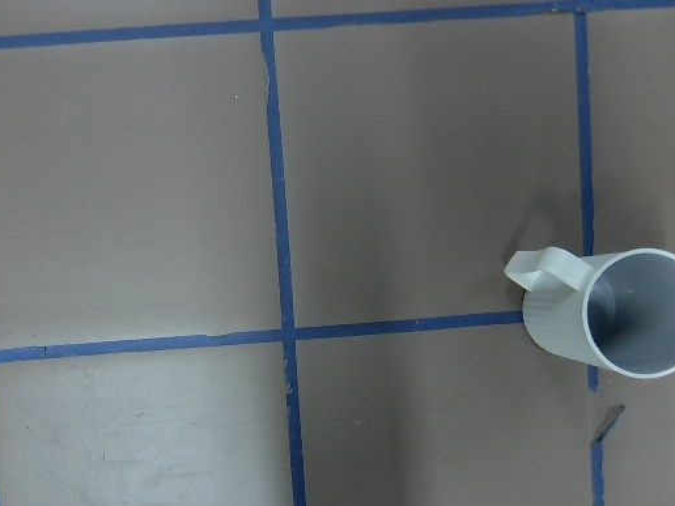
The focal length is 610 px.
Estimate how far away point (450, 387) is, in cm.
48.0
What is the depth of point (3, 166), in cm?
46.2
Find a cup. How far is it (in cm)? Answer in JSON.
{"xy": [601, 310], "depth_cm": 47.9}
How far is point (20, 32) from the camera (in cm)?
45.6
